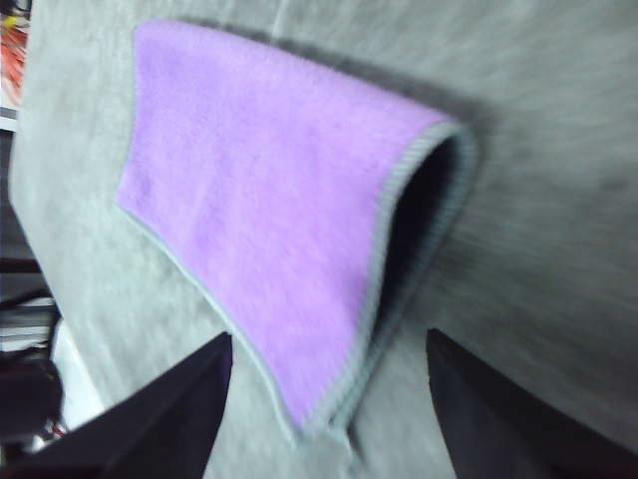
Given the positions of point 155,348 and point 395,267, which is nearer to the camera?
point 395,267

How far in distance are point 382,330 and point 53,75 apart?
0.526 metres

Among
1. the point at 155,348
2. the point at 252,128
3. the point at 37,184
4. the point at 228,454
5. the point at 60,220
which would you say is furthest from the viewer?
the point at 37,184

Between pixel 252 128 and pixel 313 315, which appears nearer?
pixel 313 315

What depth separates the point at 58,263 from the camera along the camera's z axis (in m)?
0.444

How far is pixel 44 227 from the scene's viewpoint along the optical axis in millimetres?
491

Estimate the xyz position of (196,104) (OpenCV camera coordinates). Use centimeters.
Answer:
(-6.7, -6.8, 23.0)

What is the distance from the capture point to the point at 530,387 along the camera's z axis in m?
0.113

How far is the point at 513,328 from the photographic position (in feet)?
0.383

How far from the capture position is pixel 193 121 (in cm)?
23.7

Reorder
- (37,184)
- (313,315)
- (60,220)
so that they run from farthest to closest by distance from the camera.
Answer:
1. (37,184)
2. (60,220)
3. (313,315)

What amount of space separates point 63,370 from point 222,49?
0.361m

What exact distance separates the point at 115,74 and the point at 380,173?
0.310m

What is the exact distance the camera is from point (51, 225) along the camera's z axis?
1.543 feet

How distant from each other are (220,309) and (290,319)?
0.055 metres

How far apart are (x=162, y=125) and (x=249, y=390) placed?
15.9cm

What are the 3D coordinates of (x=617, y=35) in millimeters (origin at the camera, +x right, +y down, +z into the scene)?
(67, -47, 105)

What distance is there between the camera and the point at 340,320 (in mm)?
151

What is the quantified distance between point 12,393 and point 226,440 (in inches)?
11.56

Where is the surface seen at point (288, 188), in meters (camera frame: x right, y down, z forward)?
(-0.015, -0.020, 0.176)

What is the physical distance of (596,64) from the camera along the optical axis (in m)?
0.107

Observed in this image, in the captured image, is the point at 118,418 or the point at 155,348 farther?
the point at 155,348

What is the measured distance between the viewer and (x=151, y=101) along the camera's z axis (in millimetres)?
268
